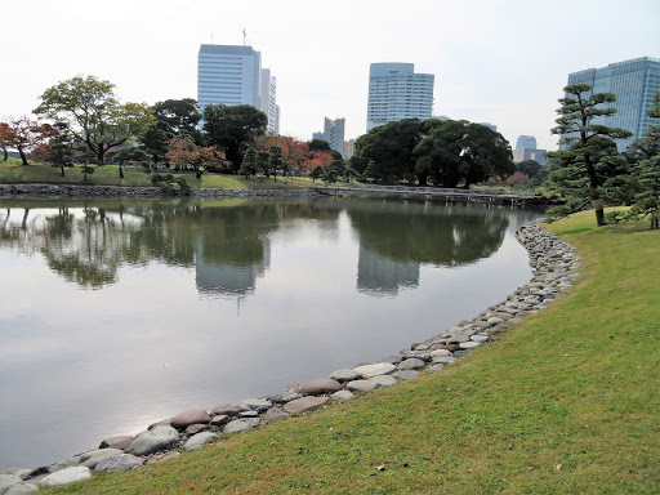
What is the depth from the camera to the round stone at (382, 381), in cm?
619.1
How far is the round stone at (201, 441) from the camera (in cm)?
489.5
